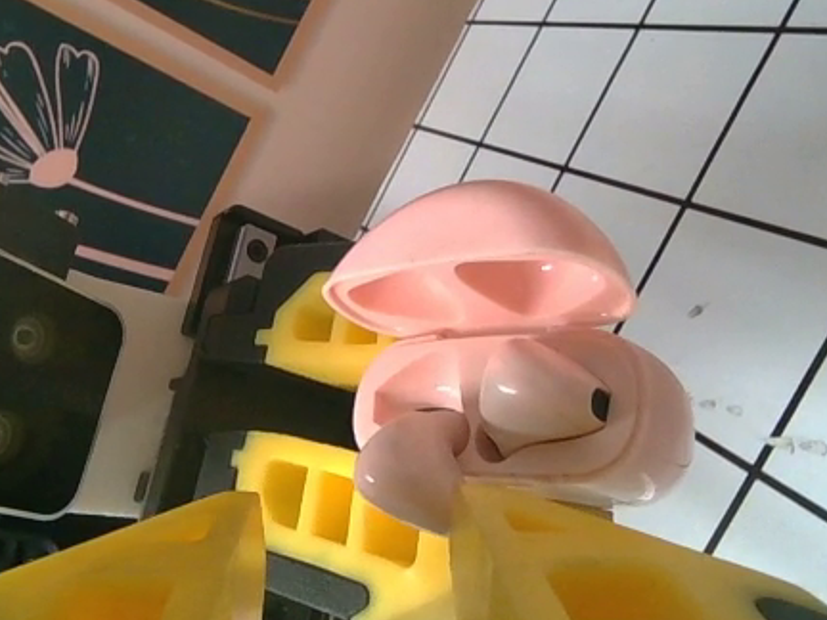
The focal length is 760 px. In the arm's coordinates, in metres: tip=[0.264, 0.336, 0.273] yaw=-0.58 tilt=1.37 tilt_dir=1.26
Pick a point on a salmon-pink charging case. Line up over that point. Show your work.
Salmon-pink charging case: pixel (506, 383)
Where the gripper would land: (403, 541)
Error right in the image ≈ 0.020 m
Error up in the image ≈ 0.013 m
Image right, in the arm's axes = (cos(yaw), sin(yaw)) = (cos(-0.58), sin(-0.58)) = (0.836, -0.548)
Image up, in the arm's axes = (-sin(yaw), cos(yaw)) = (0.548, 0.836)
Move = error right × image right + error up × image up = 0.020 × (0.836, -0.548) + 0.013 × (0.548, 0.836) = (0.024, 0.000) m
New position = tip + move = (0.264, 0.336) + (0.024, 0.000) = (0.288, 0.336) m
Distance to move = √(0.024² + 0.000²) = 0.024 m
Lined up before the move (within 0.02 m)? 0.024 ≥ 0.02, so no
